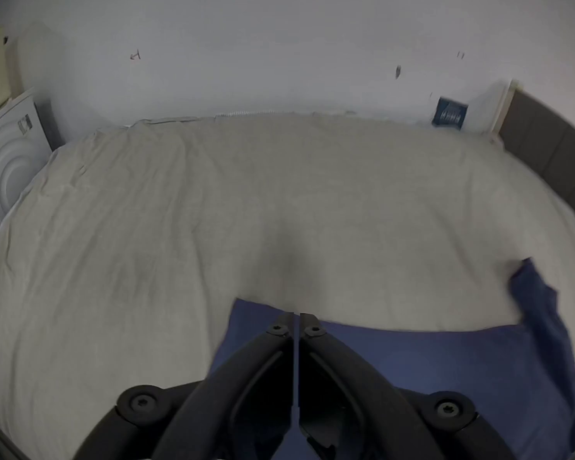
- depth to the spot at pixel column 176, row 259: 27.4 centimetres
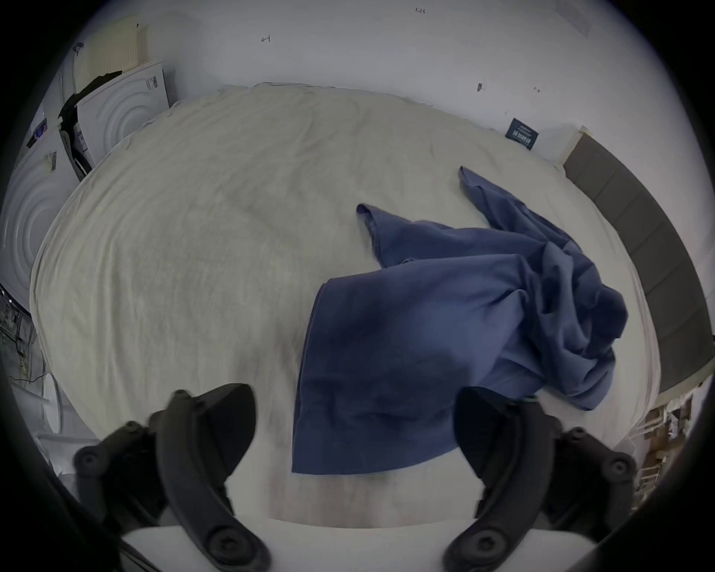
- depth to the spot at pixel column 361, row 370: 12.0 centimetres
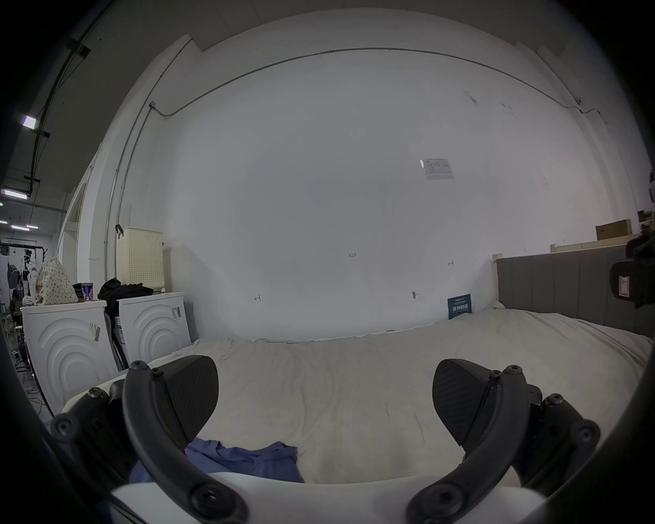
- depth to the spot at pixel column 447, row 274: 105.9 centimetres
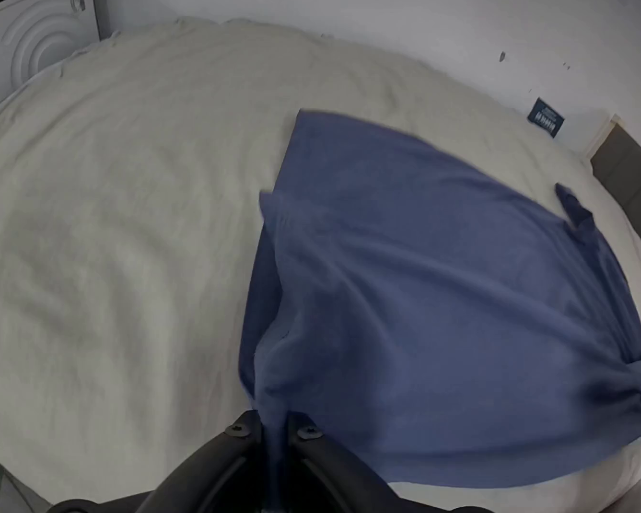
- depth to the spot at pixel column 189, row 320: 13.0 centimetres
